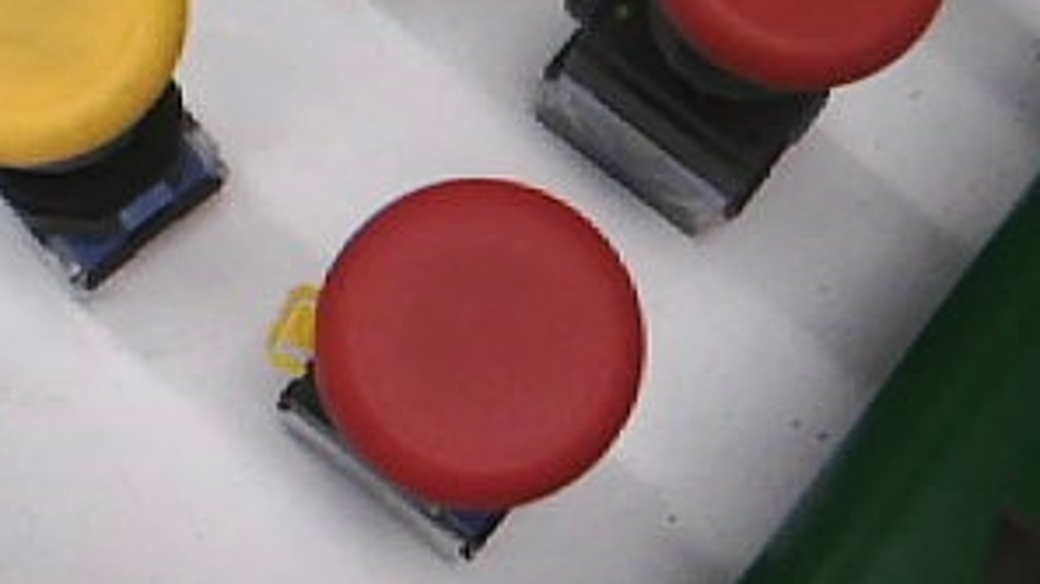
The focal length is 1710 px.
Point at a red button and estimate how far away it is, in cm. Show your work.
Location: (477, 309)
Edge pixels: (364, 227), (596, 459)
Size in the image = √((596 − 364)² + (459 − 227)²) = 328 px
Real size ≈ 3.8 cm
Depth = focal length × real size / size in the image = 1710 × 3.8 / 328 = 19.8 cm
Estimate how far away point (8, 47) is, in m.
0.201
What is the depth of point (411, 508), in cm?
24.1
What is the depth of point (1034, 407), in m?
0.205
